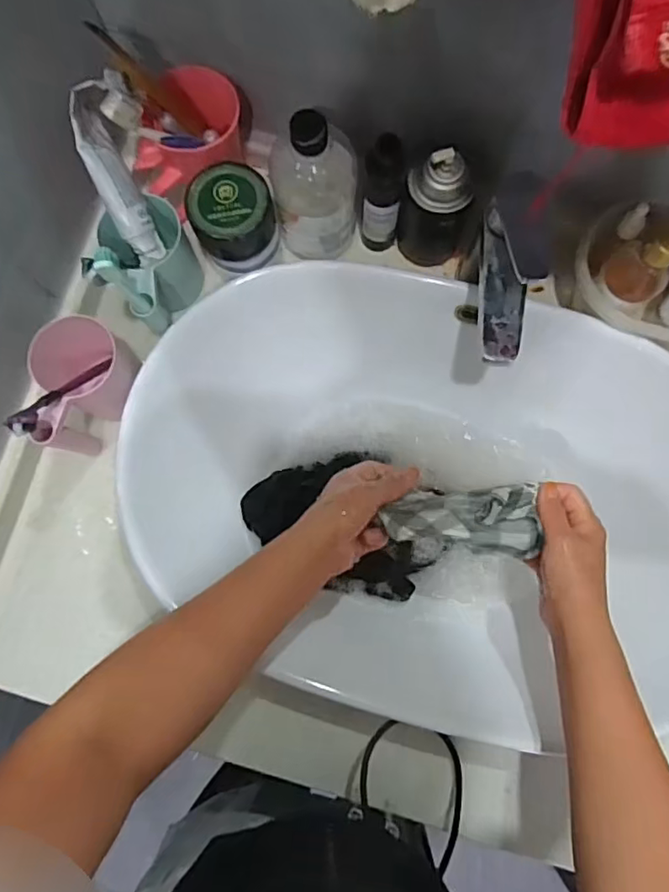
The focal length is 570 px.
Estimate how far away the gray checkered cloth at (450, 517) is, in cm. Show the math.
Opposite edges: (383, 527), (539, 519)
Actual size ≈ 13.5 cm
Size in pixels = sqrt((539 - 383)^2 + (527 - 519)^2) = 156 px
Distance from the camera = focal length * actual size / size in pixels = 570 * 13.5 / 156 = 49.3 cm
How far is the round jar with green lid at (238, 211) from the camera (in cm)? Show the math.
Opposite edges: (233, 162), (233, 274)
Actual size ≈ 10.4 cm
Size in pixels = 274 - 162 = 112 px
Distance from the camera = focal length * actual size / size in pixels = 570 * 10.4 / 112 = 52.9 cm
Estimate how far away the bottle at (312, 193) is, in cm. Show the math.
Opposite edges: (312, 109), (312, 259)
Actual size ≈ 13.8 cm
Size in pixels = 259 - 109 = 150 px
Distance from the camera = focal length * actual size / size in pixels = 570 * 13.8 / 150 = 52.4 cm
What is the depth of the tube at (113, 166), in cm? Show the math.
Opposite edges: (108, 70), (150, 260)
Actual size ≈ 16.6 cm
Size in pixels = sqrt((150 - 108)^2 + (260 - 70)^2) = 195 px
Distance from the camera = focal length * actual size / size in pixels = 570 * 16.6 / 195 = 48.5 cm
